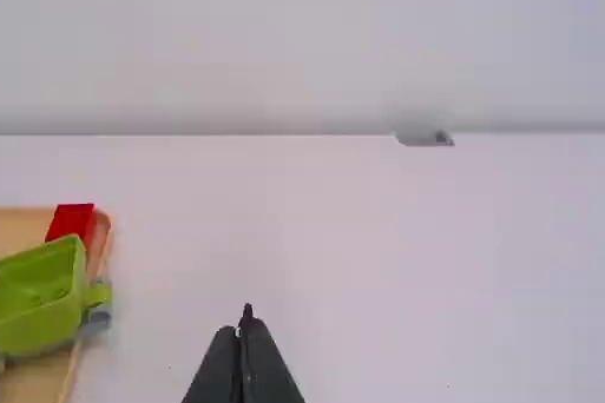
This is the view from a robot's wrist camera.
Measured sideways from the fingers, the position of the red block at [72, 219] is 13.9 centimetres left.
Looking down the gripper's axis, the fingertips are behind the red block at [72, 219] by 25.9 centimetres.
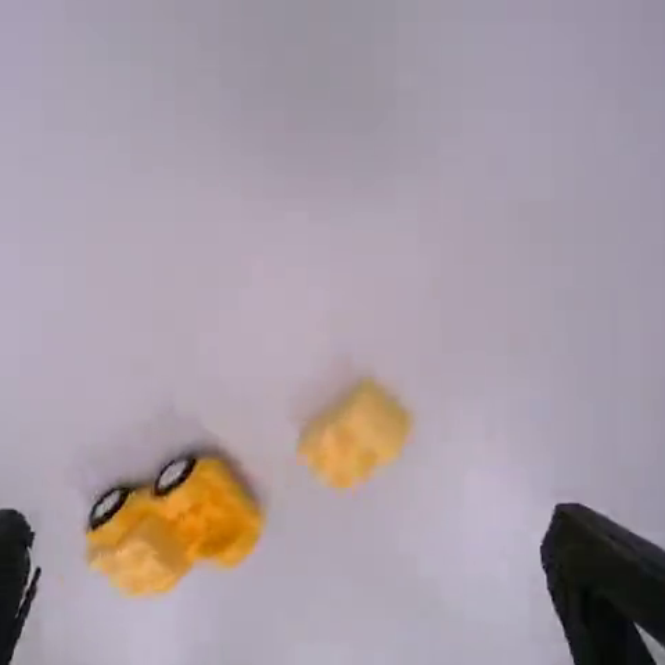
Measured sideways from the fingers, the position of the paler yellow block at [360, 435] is 3.4 centimetres right.
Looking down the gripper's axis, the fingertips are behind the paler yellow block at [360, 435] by 14.2 centimetres.
